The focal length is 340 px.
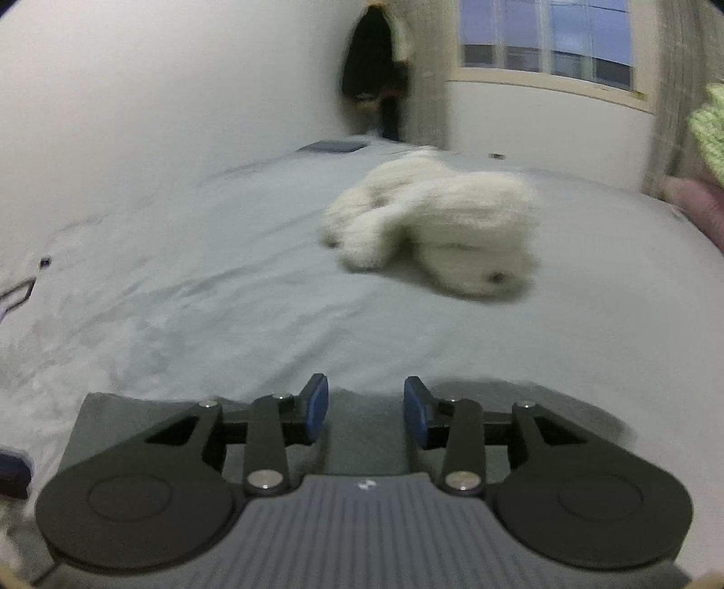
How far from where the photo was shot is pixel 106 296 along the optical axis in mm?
331

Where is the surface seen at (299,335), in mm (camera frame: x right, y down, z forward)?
(-54, 28, 271)

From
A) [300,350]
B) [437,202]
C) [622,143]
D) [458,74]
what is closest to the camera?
[300,350]

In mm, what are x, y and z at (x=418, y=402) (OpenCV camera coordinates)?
(17, 32, 102)

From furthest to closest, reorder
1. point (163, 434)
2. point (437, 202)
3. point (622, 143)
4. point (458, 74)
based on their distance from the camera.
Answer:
point (458, 74)
point (622, 143)
point (437, 202)
point (163, 434)

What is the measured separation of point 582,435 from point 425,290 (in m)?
0.26

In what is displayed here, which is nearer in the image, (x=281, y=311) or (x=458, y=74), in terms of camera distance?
(x=281, y=311)

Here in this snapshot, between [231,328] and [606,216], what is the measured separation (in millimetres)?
725

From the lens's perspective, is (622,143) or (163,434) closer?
(163,434)

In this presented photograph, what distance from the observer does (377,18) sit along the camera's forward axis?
1700 mm

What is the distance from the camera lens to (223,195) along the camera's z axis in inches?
27.79

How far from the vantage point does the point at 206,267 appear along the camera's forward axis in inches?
15.08

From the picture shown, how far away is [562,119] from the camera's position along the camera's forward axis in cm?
164.2

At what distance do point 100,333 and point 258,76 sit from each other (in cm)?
183.7

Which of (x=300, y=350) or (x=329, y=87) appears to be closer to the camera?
(x=300, y=350)

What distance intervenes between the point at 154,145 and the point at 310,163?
887 millimetres

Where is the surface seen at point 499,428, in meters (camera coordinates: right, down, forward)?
(0.038, 0.036, 0.085)

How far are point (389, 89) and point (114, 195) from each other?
180.8 centimetres

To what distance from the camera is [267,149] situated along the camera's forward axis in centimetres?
177.8

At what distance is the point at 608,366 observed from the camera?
0.725 ft

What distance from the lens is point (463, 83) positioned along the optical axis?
1.92 metres

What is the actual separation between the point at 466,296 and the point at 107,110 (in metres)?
1.61

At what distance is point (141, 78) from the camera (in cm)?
102.0
